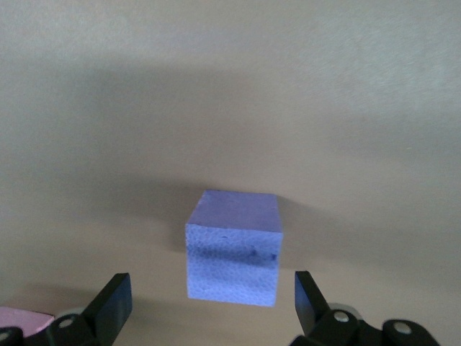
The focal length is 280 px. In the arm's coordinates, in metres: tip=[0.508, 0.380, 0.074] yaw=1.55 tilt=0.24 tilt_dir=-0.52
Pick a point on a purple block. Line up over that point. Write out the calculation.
Purple block: at (233, 248)
Going straight down, the gripper lands at: (217, 263)
Offset right in the image ≈ 0.010 m
Offset up in the image ≈ 0.011 m
Image right, in the arm's axes = (cos(yaw), sin(yaw)) = (cos(1.55), sin(1.55)) = (0.021, 1.000)
Image up, in the arm's axes = (-sin(yaw), cos(yaw)) = (-1.000, 0.021)
Move = offset right · image right + offset up · image up = 0.010 · (0.021, 1.000) + 0.011 · (-1.000, 0.021) = (-0.011, 0.010) m
Goal = tip + move = (0.508, 0.380) + (-0.011, 0.010) = (0.497, 0.390) m
Length of the move = √((-0.011)² + 0.010²) = 0.015 m
Lined up already (within 0.02 m)? 0.015 < 0.02, so yes
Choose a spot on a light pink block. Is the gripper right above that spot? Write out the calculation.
Light pink block: at (22, 317)
Going straight down, the gripper lands at: (217, 263)
Offset right in the image ≈ -0.218 m
Offset up in the image ≈ -0.125 m
Image right, in the arm's axes = (cos(yaw), sin(yaw)) = (cos(1.55), sin(1.55)) = (0.021, 1.000)
Image up, in the arm's axes = (-sin(yaw), cos(yaw)) = (-1.000, 0.021)
Move = offset right · image right + offset up · image up = -0.218 · (0.021, 1.000) + (-0.125) · (-1.000, 0.021) = (0.120, -0.221) m
Goal = tip + move = (0.508, 0.380) + (0.120, -0.221) = (0.628, 0.159) m
Length of the move = √(0.120² + (-0.221)²) = 0.251 m
Lined up (within 0.02 m)? 0.251 ≥ 0.02, so no
